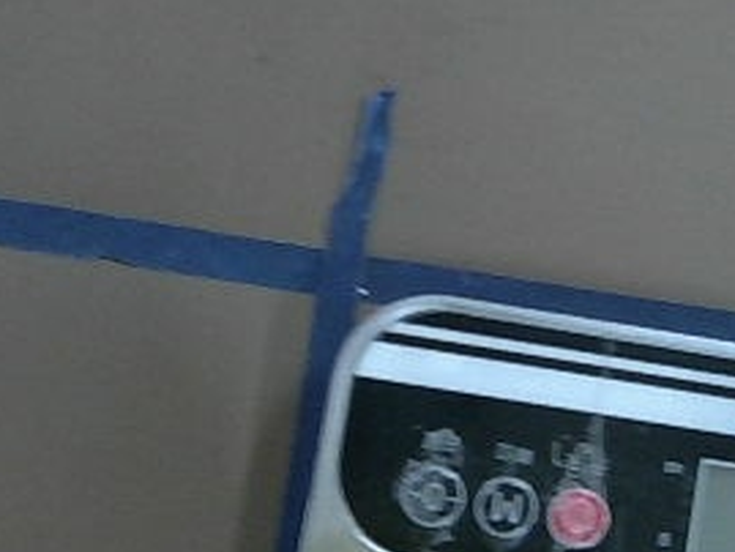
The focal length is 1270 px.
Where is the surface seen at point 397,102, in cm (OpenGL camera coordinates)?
(0.6, 3.6, -26.8)

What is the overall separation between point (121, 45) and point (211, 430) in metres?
0.081

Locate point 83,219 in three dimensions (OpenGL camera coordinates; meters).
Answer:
(-0.057, 0.011, -0.259)

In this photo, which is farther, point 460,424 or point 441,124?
point 441,124

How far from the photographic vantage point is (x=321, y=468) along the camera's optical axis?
0.237 meters

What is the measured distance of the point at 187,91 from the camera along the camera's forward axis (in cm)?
26.4

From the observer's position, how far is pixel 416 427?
0.238 metres

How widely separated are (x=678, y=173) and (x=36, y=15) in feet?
0.450

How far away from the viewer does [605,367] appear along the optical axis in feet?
0.800

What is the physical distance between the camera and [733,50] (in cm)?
27.5

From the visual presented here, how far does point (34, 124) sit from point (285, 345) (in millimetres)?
67

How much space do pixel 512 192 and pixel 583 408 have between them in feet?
0.168

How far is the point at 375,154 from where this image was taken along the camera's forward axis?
0.266 meters

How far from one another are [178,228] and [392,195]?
0.044 meters

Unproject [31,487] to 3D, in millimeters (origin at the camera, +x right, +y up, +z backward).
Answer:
(-67, -42, -253)

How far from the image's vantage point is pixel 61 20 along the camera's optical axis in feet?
0.864

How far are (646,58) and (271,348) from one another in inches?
3.99

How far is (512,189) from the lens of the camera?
0.268 meters

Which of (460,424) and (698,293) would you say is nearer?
(460,424)

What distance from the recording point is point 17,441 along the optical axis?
254 mm
